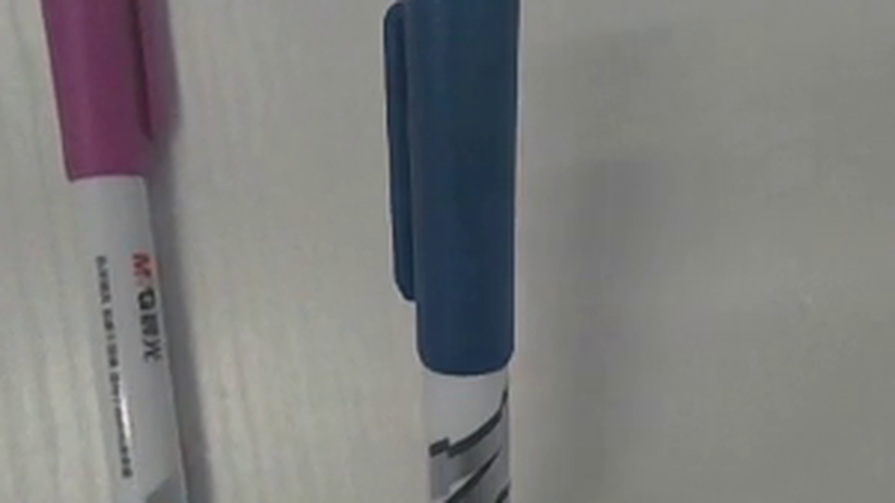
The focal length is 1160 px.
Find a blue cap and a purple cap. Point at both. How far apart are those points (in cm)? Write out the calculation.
Blue cap: at (459, 177), depth ~ 11.9 cm
Purple cap: at (96, 19), depth ~ 15.5 cm
Offset across the image ~ 5.9 cm
Depth offset = 15.5 - 11.9 = 3.6 cm
Straight-line distance = sqrt(offset across the image**2 + depth offset**2) = sqrt(5.9**2 + 3.6**2) = 6.9 cm
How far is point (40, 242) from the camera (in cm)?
16.7
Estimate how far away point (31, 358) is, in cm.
16.8
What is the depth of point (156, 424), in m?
0.162
